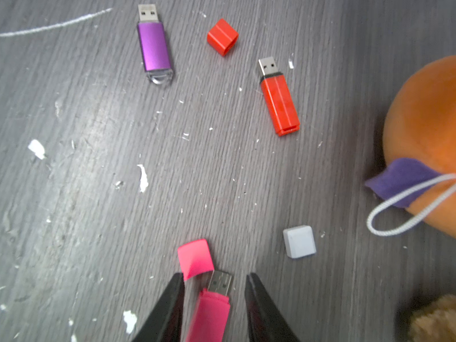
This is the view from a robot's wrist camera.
Moving forward 2 inches, would the gripper's fingertips stop short of the red cap at (221,34)?
[A] No
[B] Yes
[B]
Measured against the purple metallic USB drive at (157,64), does the red USB drive at (277,94) sit left or right in the frame?
[A] left
[B] right
[B]
Is 1.6 inches forward too short, in the sense that the gripper's fingertips would stop short of the purple metallic USB drive at (157,64)?
[A] Yes
[B] No
[A]
Suppose the gripper extends 7 inches forward. Do the fingertips end up short of the point level with the red USB drive at (277,94)?
[A] No
[B] Yes
[A]
